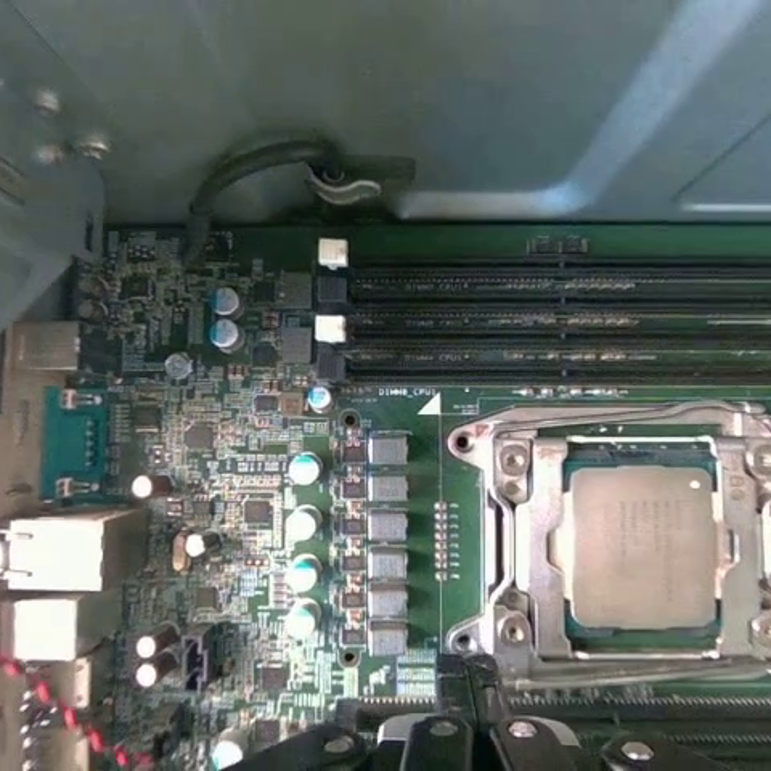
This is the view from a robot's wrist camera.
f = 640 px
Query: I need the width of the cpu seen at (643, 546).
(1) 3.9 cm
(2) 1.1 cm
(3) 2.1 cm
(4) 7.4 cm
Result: 1
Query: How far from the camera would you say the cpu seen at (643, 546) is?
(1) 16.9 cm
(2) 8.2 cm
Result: 1
